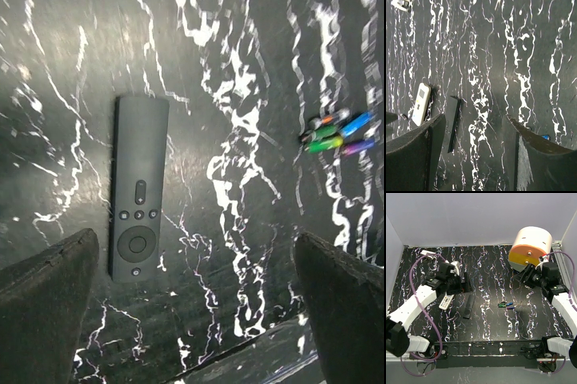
Give the lateral move that would center the gripper on the slim black remote at 139,196. Give it in centimetres.
4.5 left
What advance is still needed to bring the fingertips level with the slim black remote at 139,196 in centimetres? Leave out the unit.
8.9
